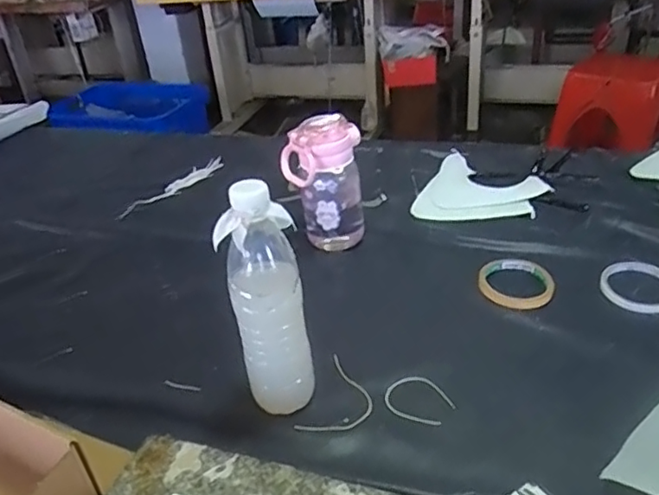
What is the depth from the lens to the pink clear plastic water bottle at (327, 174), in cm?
79.0
